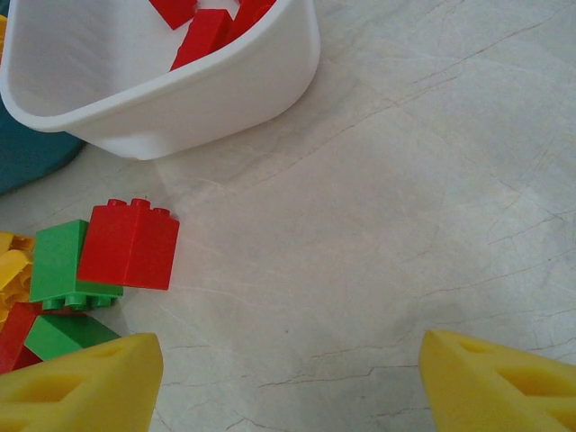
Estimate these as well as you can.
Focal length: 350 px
Prompt: Point to a red brick.
Response: [128, 244]

Prompt: Where in the image can you see a white tub?
Response: [180, 99]

Prompt: Distance of the spot at pixel [422, 28] from the lens in millimeters? Leave out the unit.
Response: 178

Prompt: Point to a green brick.
Response: [59, 265]

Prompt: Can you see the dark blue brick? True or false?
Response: False.

